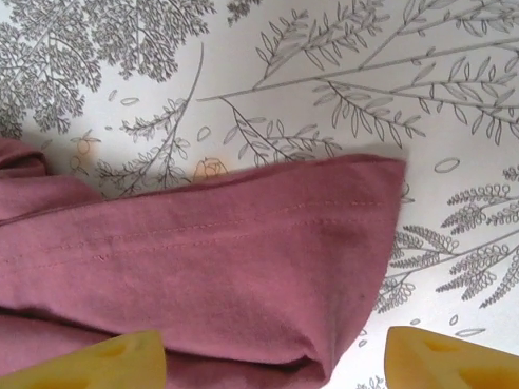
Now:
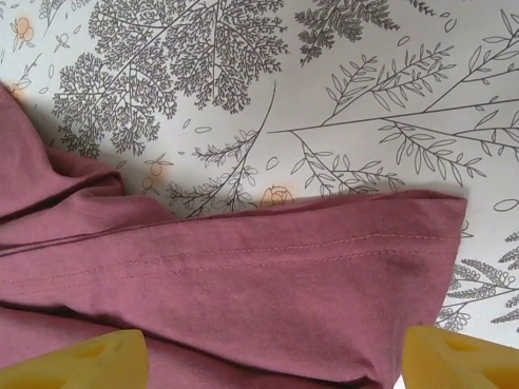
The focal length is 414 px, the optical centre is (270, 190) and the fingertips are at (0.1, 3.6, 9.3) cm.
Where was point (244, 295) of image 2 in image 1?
[178, 277]
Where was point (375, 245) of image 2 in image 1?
[308, 214]
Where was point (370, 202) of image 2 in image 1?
[305, 169]
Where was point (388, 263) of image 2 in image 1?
[324, 233]
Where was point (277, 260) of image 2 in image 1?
[212, 238]
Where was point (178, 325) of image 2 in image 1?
[109, 313]
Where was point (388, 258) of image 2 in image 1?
[324, 228]
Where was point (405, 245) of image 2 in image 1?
[342, 213]
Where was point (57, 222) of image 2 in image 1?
out of view
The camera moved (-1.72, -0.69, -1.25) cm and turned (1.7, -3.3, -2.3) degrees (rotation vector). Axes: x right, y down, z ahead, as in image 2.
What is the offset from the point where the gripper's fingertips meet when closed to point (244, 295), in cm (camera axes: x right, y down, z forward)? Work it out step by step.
Same point in image 1: (178, 277)
Lens distortion: small
Corrected for the turn = (178, 277) rotated by (-1.7, 3.3, 2.3) degrees = (199, 286)
Disparity in x = 199 - 244 = -45 px
Pixels from centre = 199 - 270 = -71 px
Depth = (focal length * move right - pixels from centre * move ahead) / disparity = (414 * (-1.72) - (-71) * (-1.25)) / (-45) = (-712.08 - 88.75) / (-45) = -800.83 / (-45) = 17.8 cm
Right of the camera = (x - centre x) * depth / focal length = (244 - 270) * 17.8 / 414 = -1.1 cm
Down from the camera = (y - centre y) * depth / focal length = (295 - 190) * 17.8 / 414 = 4.5 cm
From the fingertips = (right, down, depth) - fingertips = (-1.1, 4.5, 17.8) - (0.1, 3.6, 9.3) = (-1.2, 0.9, 8.5) cm
Between the fingers? no
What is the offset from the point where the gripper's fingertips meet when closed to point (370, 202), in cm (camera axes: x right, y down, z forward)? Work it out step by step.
Same point in image 1: (305, 169)
Lens distortion: small
Corrected for the turn = (305, 169) rotated by (-1.7, 3.3, 2.3) degrees = (330, 183)
Disparity in x = 330 - 370 = -40 px
Pixels from centre = 330 - 270 = 60 px
Depth = (focal length * move right - pixels from centre * move ahead) / disparity = (414 * (-1.72) - 60 * (-1.25)) / (-40) = (-712.08 - (-75)) / (-40) = -637.08 / (-40) = 15.9 cm
Right of the camera = (x - centre x) * depth / focal length = (370 - 270) * 15.9 / 414 = 3.8 cm
Down from the camera = (y - centre y) * depth / focal length = (202 - 190) * 15.9 / 414 = 0.5 cm
From the fingertips = (right, down, depth) - fingertips = (3.8, 0.5, 15.9) - (0.1, 3.6, 9.3) = (3.7, -3.1, 6.6) cm
Between the fingers? no
